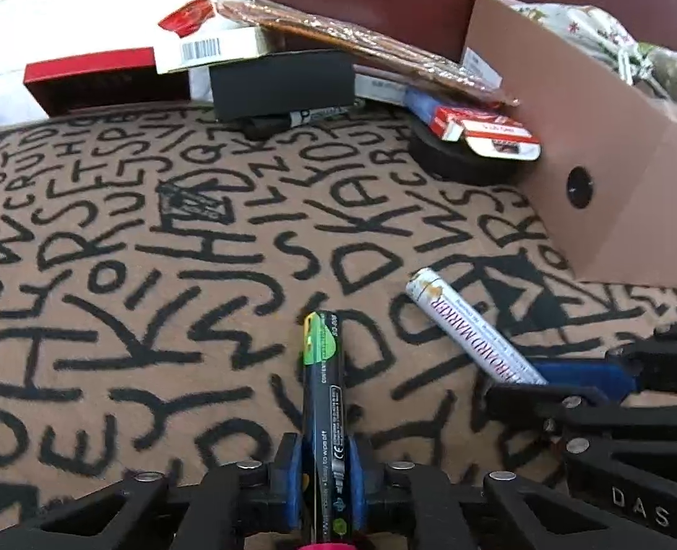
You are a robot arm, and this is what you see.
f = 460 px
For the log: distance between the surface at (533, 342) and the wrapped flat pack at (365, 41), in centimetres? Close to 21.4 centimetres.
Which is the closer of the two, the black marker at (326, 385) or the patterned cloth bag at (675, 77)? It looks like the black marker is nearer.
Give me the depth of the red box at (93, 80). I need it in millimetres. Estimated at 316 millimetres.
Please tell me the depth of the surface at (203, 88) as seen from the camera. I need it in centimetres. Maybe 36.7 centimetres.
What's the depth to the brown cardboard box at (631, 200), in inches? I'd estimate 8.4 inches.
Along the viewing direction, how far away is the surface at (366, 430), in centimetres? Estimated at 17.2 centimetres.
